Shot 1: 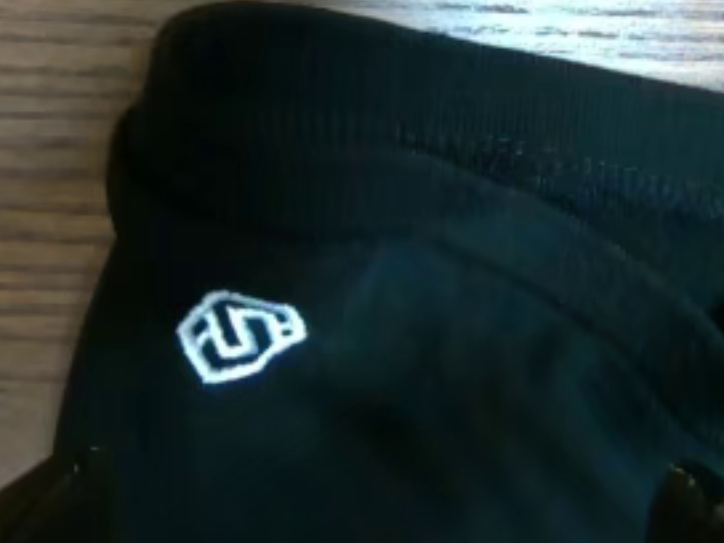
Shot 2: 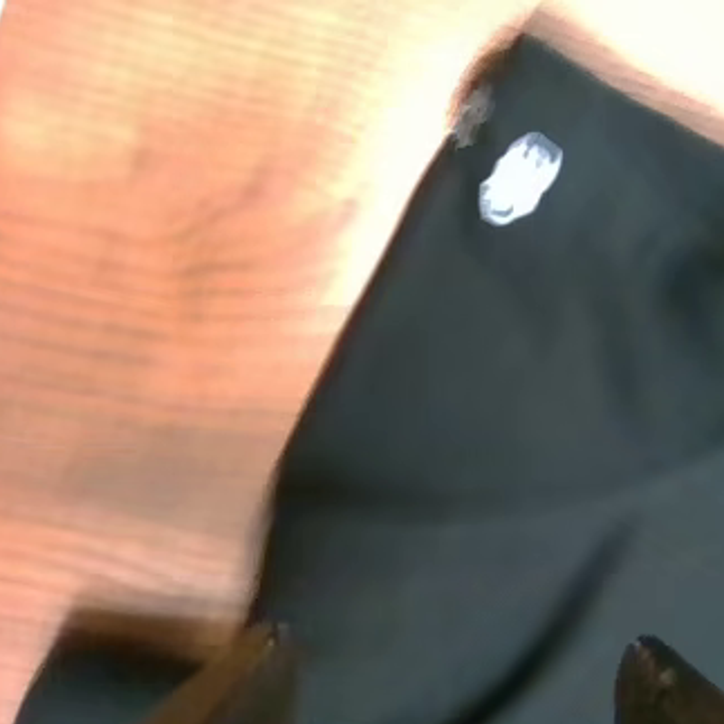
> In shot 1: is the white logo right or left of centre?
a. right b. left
b
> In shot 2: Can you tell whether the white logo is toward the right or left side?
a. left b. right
b
